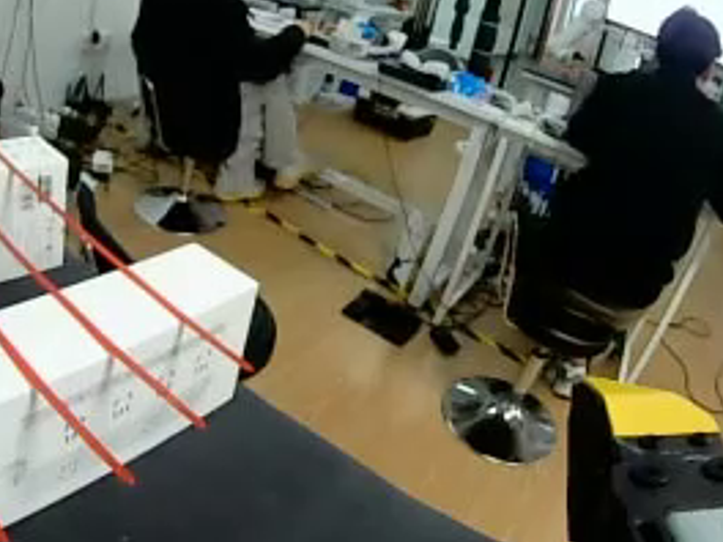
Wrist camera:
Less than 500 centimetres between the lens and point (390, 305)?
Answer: yes
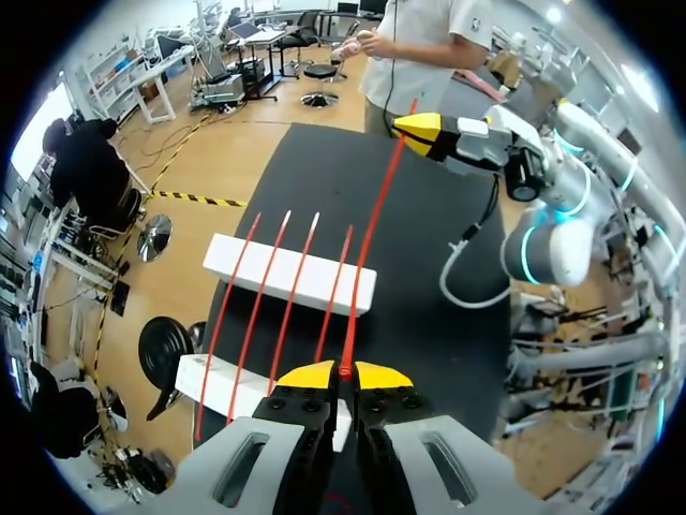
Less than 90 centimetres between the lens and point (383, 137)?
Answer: yes
